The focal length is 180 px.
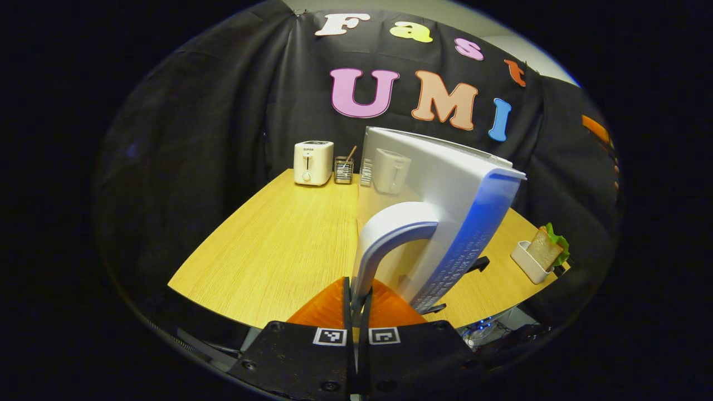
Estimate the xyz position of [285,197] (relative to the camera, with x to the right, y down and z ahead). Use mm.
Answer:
(-208, -24, 490)

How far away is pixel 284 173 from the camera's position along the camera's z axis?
2.242 feet

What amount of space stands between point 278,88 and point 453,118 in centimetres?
81.1

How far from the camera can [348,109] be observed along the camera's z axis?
2.191 ft

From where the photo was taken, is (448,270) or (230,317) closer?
(448,270)

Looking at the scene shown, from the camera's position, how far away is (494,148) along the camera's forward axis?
690 millimetres

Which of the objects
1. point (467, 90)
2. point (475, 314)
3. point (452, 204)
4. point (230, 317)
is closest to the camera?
point (452, 204)

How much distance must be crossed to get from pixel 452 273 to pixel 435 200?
0.053m

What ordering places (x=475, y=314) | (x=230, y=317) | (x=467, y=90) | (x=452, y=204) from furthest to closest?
1. (x=467, y=90)
2. (x=475, y=314)
3. (x=230, y=317)
4. (x=452, y=204)

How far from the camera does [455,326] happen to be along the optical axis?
16.9 cm

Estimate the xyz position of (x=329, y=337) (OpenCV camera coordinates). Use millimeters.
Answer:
(-13, 70, 60)

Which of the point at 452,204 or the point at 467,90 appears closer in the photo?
the point at 452,204

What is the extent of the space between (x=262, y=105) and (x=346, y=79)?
38.9cm

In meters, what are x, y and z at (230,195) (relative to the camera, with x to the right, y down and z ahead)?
(-0.472, -0.041, 0.543)

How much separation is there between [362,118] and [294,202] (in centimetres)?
50.5

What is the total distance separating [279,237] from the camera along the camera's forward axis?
326 mm

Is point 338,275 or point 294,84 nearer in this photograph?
point 338,275

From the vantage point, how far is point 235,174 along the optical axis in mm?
558

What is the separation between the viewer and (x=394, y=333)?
2.42 inches

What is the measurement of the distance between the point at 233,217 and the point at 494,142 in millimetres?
1143

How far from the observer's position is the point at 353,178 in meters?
0.697

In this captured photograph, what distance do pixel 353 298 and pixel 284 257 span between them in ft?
0.695

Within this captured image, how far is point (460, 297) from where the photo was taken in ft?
0.729
